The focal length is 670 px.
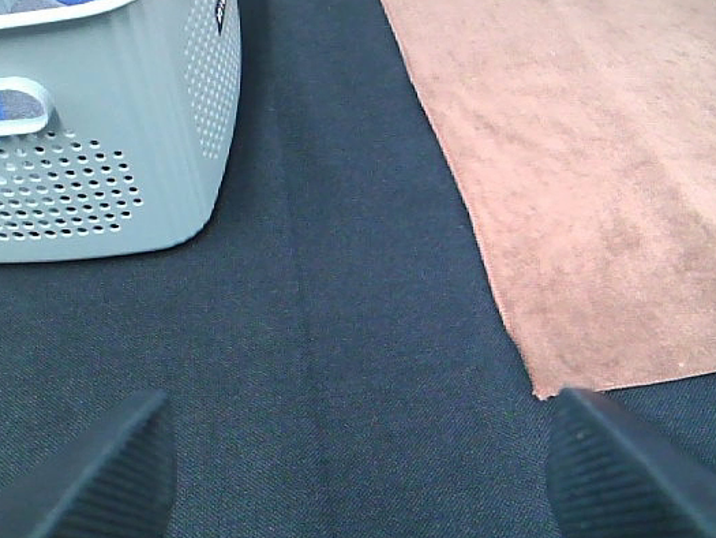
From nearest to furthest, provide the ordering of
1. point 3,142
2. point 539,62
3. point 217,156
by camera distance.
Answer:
point 3,142
point 217,156
point 539,62

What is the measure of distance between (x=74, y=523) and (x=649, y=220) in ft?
1.526

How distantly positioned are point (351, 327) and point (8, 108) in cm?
22.9

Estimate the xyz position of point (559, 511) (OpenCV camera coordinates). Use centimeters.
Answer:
(3.5, 4.1, 11.6)

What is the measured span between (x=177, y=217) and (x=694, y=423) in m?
0.334

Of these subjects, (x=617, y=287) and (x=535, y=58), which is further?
(x=535, y=58)

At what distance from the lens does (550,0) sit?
2.164 feet

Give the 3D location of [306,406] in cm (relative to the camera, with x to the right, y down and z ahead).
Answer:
(-3.0, 7.9, 38.9)

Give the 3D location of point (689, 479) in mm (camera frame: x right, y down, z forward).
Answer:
(42, 27, 87)

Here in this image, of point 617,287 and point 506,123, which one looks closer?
point 617,287

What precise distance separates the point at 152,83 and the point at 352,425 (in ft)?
0.713

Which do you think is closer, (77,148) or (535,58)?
(77,148)

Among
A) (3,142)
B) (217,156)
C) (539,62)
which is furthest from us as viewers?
(539,62)

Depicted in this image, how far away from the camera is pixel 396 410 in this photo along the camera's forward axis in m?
0.386

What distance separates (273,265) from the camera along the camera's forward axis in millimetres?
455

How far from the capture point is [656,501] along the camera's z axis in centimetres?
8.5

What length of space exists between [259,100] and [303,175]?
0.332 feet

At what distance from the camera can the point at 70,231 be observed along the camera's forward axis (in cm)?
43.1

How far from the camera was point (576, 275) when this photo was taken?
1.464 ft

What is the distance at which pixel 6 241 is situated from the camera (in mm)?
434

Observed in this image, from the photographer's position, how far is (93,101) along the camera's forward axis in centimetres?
35.5

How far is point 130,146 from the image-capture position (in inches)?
15.15

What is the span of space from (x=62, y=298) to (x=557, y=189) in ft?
1.156
